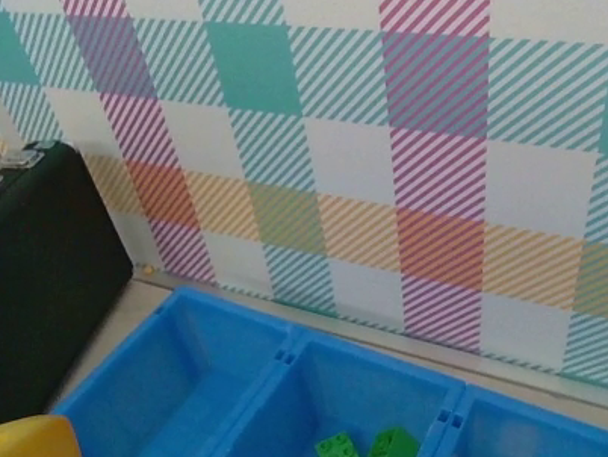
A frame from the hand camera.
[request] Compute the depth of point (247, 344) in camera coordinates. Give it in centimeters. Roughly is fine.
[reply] Point (247, 344) sits about 60 cm away.
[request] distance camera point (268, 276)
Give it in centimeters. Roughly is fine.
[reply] It's roughly 74 cm from the lens.
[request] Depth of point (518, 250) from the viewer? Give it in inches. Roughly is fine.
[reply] It's 21 in away.
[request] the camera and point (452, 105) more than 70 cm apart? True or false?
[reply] False.
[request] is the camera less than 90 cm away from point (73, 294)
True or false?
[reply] True.
